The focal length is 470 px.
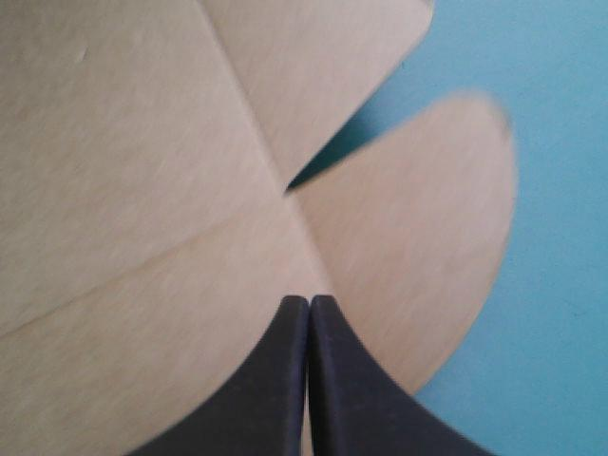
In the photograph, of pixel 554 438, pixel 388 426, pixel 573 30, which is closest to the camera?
pixel 388 426

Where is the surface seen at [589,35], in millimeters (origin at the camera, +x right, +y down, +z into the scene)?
(173, -103, 285)

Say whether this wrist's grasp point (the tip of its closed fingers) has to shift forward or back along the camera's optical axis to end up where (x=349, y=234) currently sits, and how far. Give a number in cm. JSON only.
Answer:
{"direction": "forward", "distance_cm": 9.7}

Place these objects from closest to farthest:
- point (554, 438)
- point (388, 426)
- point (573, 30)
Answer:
point (388, 426) → point (554, 438) → point (573, 30)

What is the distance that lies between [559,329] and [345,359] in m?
0.17

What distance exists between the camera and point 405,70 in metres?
0.28

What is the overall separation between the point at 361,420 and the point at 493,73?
25.8cm

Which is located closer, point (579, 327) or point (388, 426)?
point (388, 426)

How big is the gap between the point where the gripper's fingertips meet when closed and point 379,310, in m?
0.09

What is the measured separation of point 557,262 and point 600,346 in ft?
0.13

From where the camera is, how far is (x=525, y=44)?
0.936 ft

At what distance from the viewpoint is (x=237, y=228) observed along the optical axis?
21.2 cm

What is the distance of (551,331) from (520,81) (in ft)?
0.47

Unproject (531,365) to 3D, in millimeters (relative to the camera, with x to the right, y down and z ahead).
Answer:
(101, 71, 210)

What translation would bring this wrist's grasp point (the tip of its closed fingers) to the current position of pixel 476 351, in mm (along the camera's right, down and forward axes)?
(77, 34, 91)

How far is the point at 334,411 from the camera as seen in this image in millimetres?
70

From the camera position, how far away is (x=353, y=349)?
0.09 metres

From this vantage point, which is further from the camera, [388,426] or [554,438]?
[554,438]

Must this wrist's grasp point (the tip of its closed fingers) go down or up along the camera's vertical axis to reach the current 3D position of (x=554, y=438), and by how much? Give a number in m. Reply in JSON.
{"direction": "down", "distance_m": 0.065}

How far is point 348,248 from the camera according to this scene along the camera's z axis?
217 mm

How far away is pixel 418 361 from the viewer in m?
0.20

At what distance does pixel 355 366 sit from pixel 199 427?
0.03 m

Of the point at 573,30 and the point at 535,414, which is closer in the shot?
the point at 535,414

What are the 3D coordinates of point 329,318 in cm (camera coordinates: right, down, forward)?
(0.6, 2.5, 10.3)

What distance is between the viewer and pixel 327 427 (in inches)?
2.70

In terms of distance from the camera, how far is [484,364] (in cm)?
21.1

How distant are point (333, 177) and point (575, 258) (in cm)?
12.2
